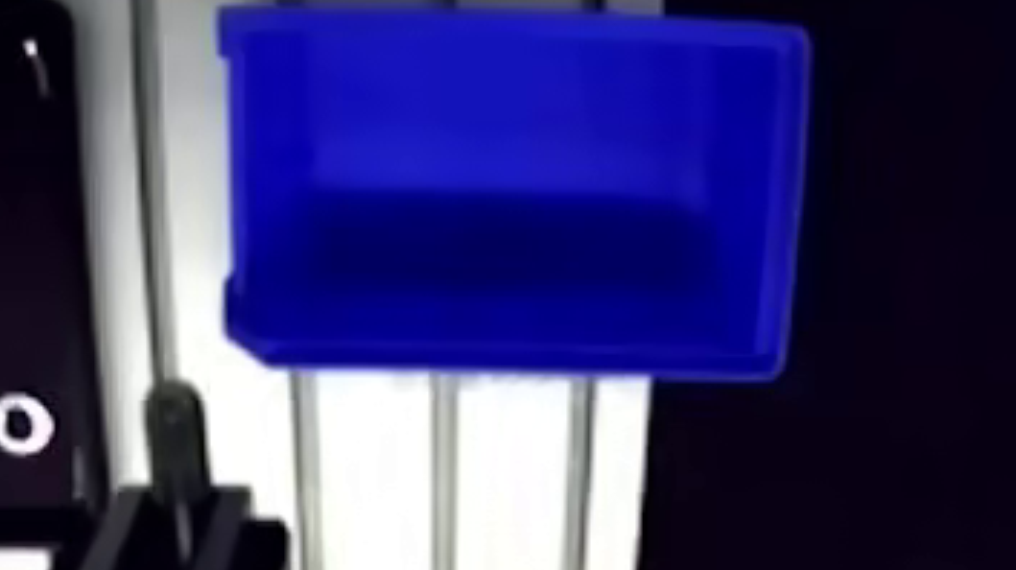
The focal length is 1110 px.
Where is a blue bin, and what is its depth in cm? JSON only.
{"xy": [519, 171], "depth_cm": 36.4}
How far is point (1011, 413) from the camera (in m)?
1.403
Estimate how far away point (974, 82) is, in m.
1.234
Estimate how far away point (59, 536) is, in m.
0.396
